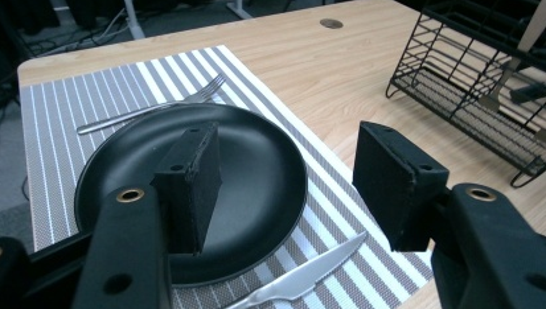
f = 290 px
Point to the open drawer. Not in view
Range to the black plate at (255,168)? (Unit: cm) 31.3 centimetres
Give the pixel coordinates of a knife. (302,276)
